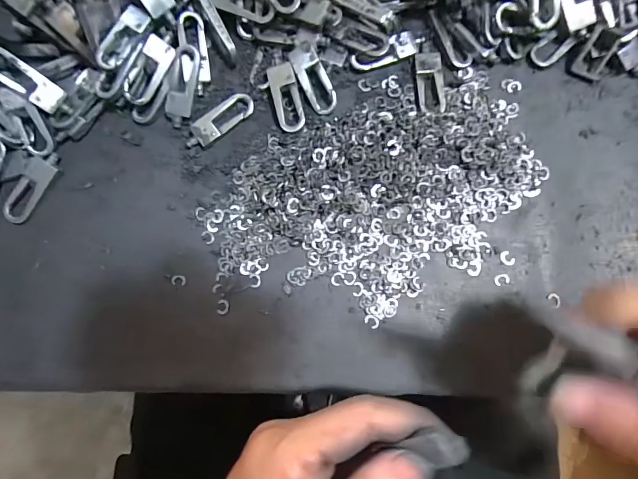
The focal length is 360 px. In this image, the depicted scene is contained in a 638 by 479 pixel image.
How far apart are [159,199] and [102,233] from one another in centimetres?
3.7

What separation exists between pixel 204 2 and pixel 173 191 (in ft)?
0.343

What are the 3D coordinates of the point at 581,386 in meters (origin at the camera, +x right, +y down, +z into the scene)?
(0.090, 0.050, 0.125)

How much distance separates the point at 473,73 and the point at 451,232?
0.315 feet

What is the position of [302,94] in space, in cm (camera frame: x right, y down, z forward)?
(-1.0, -8.3, 20.9)

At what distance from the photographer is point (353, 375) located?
0.200 meters

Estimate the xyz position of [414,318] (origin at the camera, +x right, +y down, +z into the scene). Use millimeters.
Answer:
(52, 42, 197)

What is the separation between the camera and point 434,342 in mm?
196

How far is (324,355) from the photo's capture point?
19.8 cm

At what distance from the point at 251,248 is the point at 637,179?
0.717ft

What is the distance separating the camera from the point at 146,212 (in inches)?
8.14

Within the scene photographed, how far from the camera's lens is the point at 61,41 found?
0.197 meters

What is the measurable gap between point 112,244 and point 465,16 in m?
0.238

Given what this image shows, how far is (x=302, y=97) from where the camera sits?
0.209m

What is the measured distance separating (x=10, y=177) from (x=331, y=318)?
0.646ft

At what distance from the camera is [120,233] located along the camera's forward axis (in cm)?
20.6

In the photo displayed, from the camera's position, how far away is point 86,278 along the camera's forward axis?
0.206 meters

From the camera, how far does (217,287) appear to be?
0.201 meters
